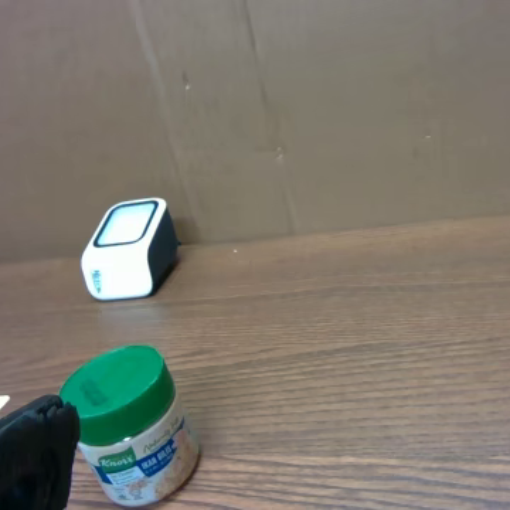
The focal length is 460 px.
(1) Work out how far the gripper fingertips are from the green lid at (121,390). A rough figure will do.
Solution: ~22 centimetres
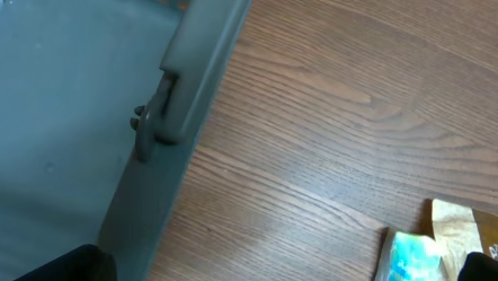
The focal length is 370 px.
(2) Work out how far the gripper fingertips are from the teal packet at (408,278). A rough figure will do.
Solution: ~30 centimetres
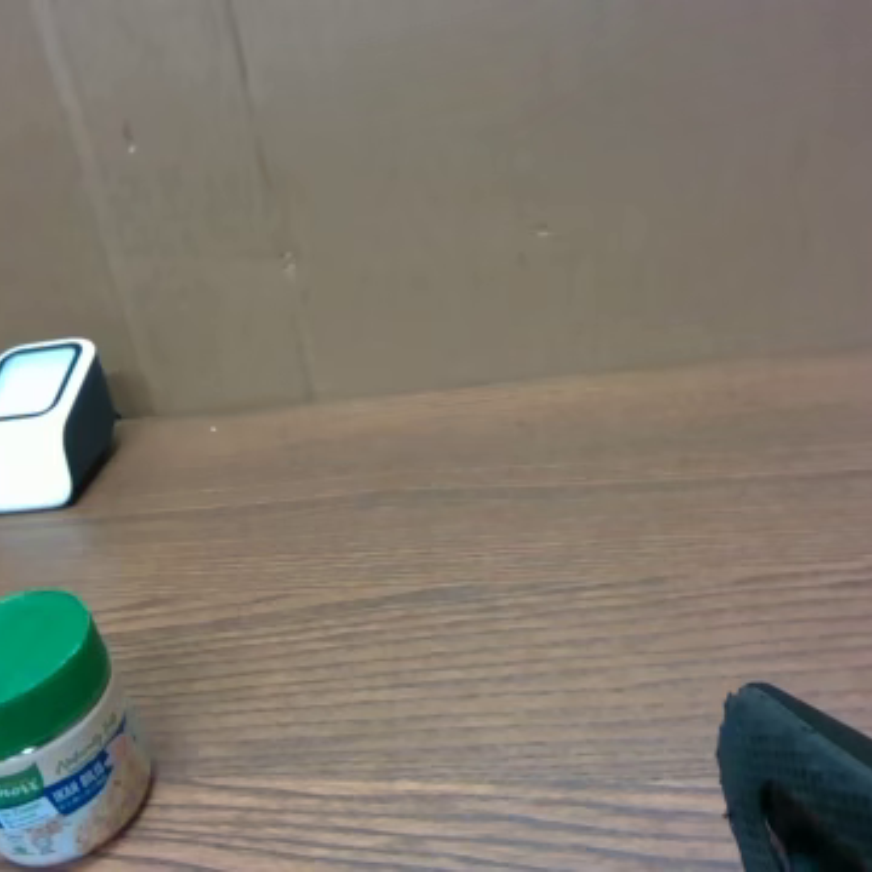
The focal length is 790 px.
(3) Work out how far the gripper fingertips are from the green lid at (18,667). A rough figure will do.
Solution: ~22 centimetres
